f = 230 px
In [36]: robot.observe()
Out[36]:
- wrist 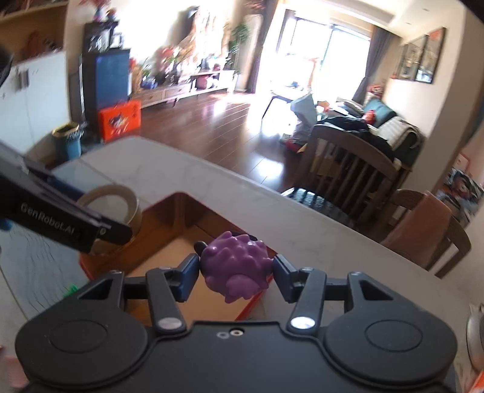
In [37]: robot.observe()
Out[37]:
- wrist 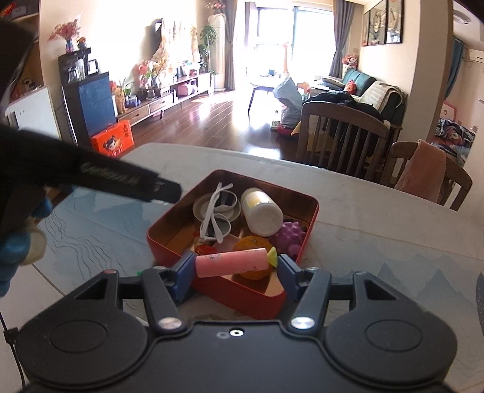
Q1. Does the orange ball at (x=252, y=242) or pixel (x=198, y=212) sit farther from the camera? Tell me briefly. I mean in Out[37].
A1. Pixel (x=198, y=212).

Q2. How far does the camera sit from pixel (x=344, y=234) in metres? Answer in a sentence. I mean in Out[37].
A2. It's about 0.35 metres away.

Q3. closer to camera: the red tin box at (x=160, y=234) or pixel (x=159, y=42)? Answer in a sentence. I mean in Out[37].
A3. The red tin box at (x=160, y=234) is closer.

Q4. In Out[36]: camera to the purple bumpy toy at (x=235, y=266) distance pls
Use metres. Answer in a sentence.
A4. Its depth is about 0.12 metres.

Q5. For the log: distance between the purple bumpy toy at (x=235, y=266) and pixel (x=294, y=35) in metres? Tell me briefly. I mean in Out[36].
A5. Around 4.95 metres.

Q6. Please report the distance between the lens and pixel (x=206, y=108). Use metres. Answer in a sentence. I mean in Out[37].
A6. It's roughly 3.35 metres from the lens.

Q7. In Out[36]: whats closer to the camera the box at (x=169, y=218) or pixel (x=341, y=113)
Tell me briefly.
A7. the box at (x=169, y=218)

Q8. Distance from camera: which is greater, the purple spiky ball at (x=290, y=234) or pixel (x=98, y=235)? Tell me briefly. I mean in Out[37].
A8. Probably pixel (x=98, y=235).

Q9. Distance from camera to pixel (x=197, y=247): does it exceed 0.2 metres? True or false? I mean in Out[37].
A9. true

